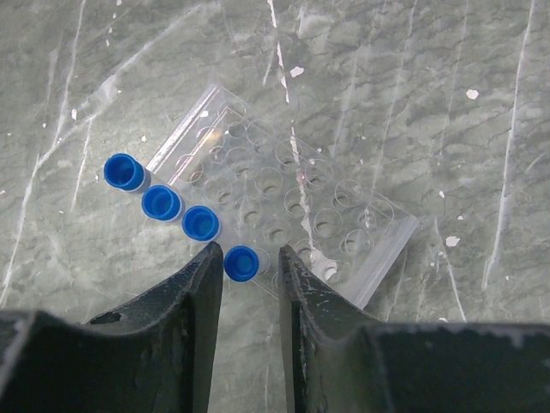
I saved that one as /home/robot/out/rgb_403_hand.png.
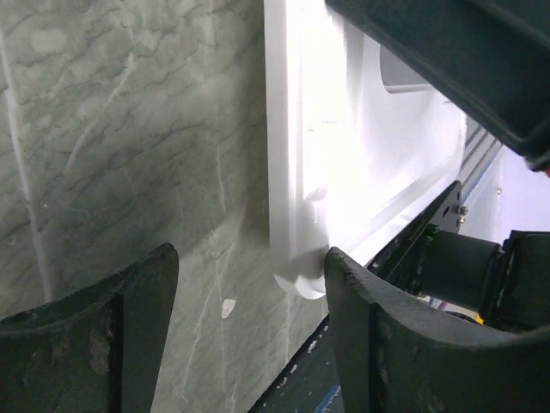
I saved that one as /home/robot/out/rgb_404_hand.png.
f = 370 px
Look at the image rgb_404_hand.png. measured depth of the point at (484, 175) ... 490 mm.
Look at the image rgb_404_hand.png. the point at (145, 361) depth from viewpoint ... 108 mm.
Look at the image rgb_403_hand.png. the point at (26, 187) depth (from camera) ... 224 mm.
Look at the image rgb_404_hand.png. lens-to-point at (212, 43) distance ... 150 mm.
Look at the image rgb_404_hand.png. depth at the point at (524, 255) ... 282 mm.
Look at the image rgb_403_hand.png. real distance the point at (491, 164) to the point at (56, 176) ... 269 mm.
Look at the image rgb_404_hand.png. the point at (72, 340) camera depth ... 67 mm.
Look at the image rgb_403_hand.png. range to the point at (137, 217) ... 223 mm.
